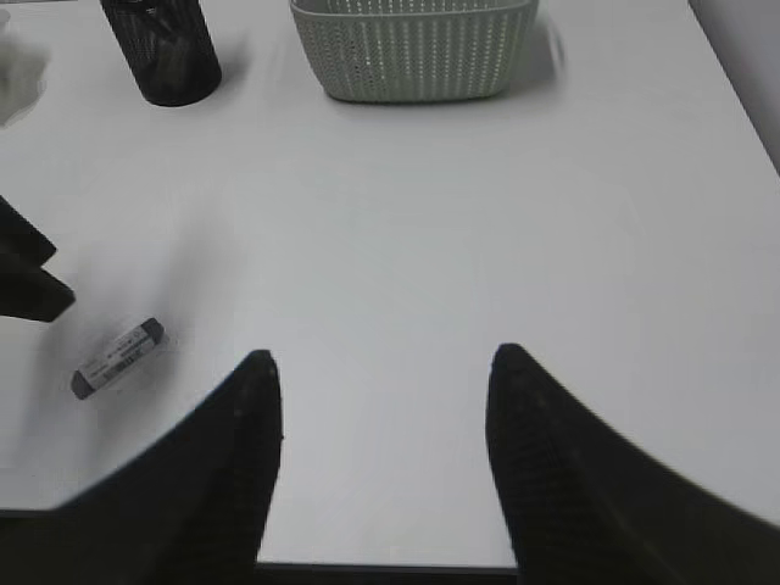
Sideways move to line up with the eraser at (117, 356), please.
Measured sideways from the fingers, the position of the eraser at (117, 356) is 0.164 meters left.
would 0.5 meters of forward travel leave the gripper short of the eraser at (117, 356)
nope
